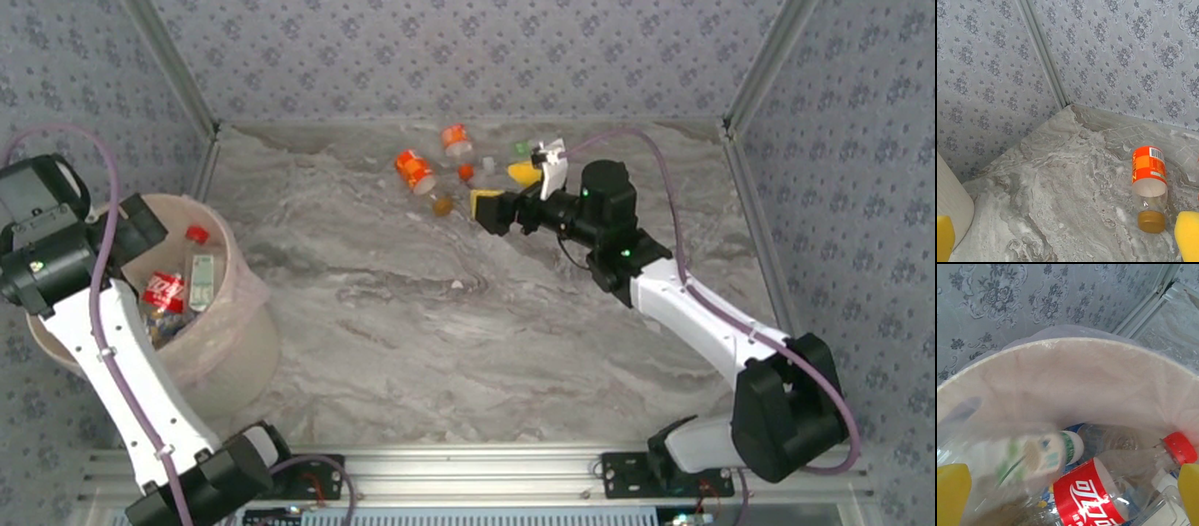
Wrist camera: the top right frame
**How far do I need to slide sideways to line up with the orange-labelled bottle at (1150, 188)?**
Right 14.6cm.

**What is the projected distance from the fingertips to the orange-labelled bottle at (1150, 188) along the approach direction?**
23.3cm.

